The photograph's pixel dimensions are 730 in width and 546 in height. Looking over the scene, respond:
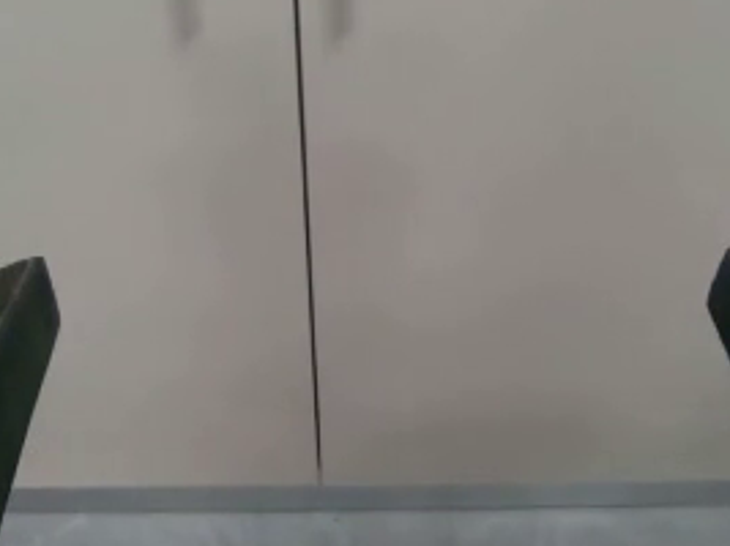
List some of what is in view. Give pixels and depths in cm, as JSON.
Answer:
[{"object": "cabinet doors", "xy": [600, 146], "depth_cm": 53.5}]

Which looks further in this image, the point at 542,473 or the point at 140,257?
the point at 542,473

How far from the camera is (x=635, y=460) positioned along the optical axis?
72.7cm

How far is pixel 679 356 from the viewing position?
0.652m

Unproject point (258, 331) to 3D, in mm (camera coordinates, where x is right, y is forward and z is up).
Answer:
(-74, 616, -41)

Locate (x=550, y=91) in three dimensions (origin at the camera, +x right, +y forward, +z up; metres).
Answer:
(0.103, 0.511, 0.101)

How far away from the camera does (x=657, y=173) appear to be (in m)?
0.550

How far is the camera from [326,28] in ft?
1.572

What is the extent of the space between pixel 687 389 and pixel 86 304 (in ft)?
1.447

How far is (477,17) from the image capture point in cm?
48.1

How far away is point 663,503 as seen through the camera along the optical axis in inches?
32.84

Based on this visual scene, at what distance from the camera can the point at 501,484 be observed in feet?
2.442

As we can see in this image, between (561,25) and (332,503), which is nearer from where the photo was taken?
(561,25)

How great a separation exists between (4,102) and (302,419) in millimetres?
316

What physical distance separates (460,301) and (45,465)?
1.175 ft

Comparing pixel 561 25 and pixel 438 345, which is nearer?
pixel 561 25

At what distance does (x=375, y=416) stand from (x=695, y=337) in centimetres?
23.7

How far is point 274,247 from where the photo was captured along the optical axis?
571 mm
